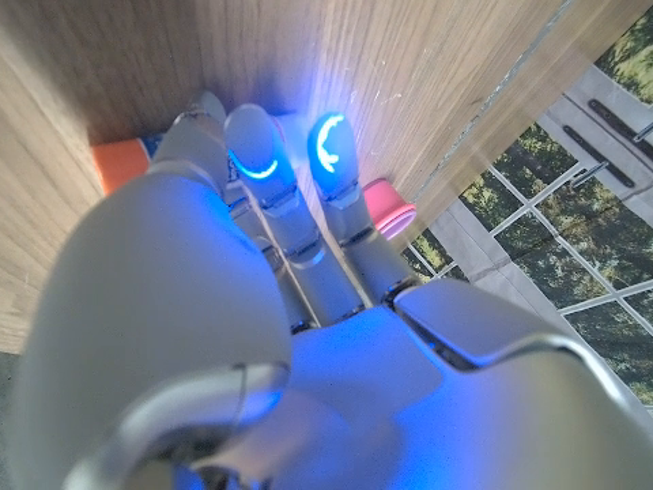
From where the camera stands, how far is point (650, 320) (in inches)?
22.87

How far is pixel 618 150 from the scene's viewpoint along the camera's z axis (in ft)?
1.693

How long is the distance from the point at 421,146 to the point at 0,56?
0.330 metres

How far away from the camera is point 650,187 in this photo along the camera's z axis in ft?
1.652

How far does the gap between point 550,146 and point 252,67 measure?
62.2 cm

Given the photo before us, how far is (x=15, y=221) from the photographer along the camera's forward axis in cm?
11.8

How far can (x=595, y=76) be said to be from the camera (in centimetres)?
50.2

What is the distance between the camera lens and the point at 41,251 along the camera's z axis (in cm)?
13.8

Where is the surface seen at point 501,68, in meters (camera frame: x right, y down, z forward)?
(0.159, -0.149, 0.305)

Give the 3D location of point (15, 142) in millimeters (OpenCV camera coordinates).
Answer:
(-110, -33, 96)

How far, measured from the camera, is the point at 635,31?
454 millimetres

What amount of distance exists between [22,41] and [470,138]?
45.0cm

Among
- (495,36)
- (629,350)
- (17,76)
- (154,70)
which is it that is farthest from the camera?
(629,350)

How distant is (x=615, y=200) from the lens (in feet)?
1.792

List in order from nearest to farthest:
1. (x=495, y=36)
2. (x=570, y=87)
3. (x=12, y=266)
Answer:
1. (x=12, y=266)
2. (x=495, y=36)
3. (x=570, y=87)

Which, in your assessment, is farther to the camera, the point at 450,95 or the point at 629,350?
the point at 629,350

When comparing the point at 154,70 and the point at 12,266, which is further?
the point at 12,266

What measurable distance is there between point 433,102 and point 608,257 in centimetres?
52.3

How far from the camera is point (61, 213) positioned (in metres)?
0.129

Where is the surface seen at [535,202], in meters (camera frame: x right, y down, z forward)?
(0.403, -0.076, 0.650)

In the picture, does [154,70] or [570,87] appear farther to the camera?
[570,87]

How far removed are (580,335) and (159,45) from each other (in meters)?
0.860
